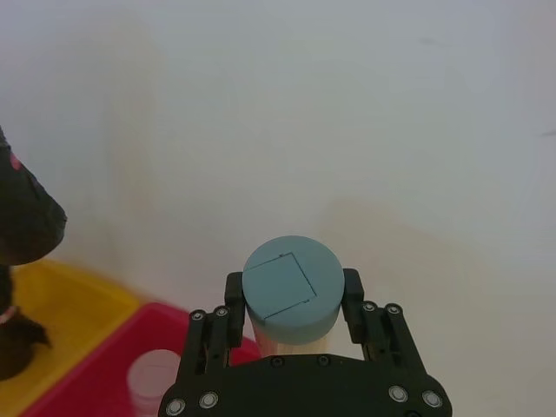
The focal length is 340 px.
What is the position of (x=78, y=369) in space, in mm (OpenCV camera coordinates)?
(-191, 153, 321)

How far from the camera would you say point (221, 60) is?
0.892 feet

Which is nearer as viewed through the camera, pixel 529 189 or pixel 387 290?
pixel 529 189

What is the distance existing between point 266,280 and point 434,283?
0.580ft

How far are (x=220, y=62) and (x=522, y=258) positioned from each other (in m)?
0.270

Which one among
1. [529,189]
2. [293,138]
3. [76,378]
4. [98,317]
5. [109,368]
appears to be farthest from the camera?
[98,317]

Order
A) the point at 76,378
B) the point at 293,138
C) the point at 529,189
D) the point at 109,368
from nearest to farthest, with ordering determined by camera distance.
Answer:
the point at 529,189 < the point at 293,138 < the point at 76,378 < the point at 109,368

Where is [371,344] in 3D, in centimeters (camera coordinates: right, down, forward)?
(3.6, 5.4, 13.5)

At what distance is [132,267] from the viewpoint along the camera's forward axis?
1.371 ft

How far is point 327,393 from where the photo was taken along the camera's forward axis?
0.316 ft

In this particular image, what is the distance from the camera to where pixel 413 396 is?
3.69 inches

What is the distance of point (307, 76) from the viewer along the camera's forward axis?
25.2 centimetres

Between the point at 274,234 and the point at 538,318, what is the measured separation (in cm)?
21.6

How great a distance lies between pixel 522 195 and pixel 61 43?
16.20 inches

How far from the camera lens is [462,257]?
257 mm

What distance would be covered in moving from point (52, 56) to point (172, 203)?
185mm

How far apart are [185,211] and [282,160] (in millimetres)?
125

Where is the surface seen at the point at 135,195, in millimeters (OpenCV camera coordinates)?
(-155, -15, 366)

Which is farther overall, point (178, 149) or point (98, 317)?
point (98, 317)

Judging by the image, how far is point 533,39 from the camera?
19.2 cm

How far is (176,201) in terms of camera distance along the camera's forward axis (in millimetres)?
347

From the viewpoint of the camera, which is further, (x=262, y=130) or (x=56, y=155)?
(x=56, y=155)

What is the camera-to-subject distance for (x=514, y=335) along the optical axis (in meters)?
0.267
